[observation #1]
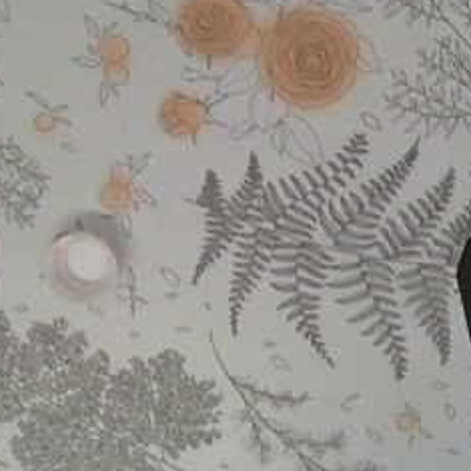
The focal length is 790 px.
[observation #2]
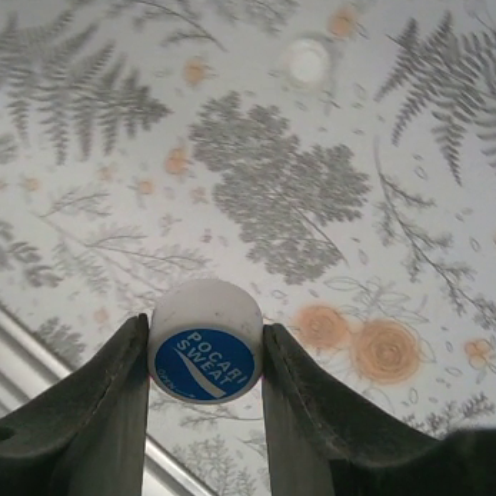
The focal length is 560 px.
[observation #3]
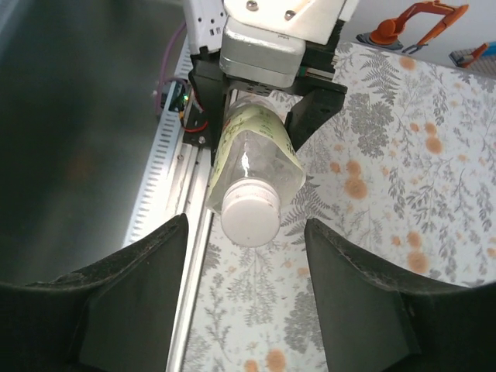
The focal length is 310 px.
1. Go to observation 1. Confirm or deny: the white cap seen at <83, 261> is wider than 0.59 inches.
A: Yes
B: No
A
